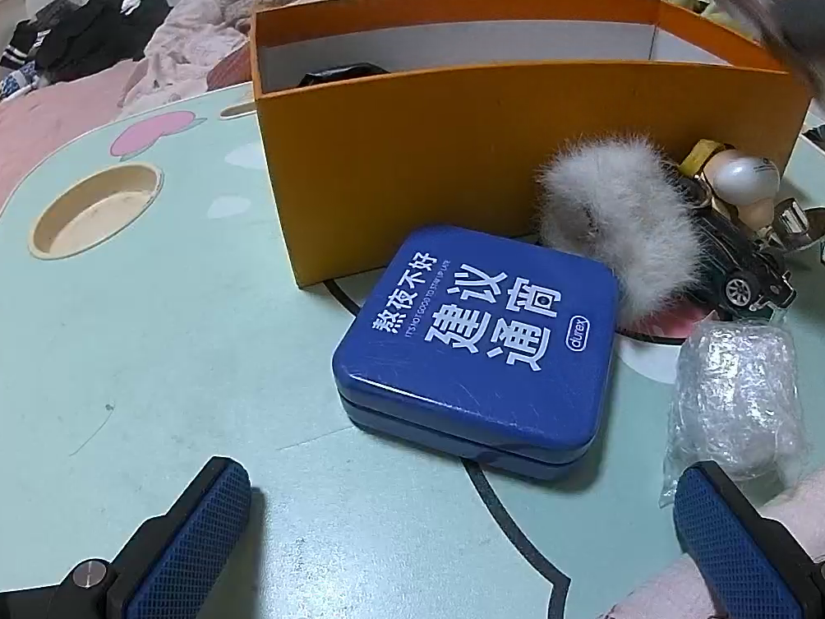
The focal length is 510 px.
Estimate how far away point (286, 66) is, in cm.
21.2
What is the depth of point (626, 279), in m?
0.141
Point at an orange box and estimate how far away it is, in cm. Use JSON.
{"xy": [497, 76], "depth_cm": 13.0}
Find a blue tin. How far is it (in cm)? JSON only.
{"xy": [479, 350], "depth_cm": 12.2}
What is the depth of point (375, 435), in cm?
12.8
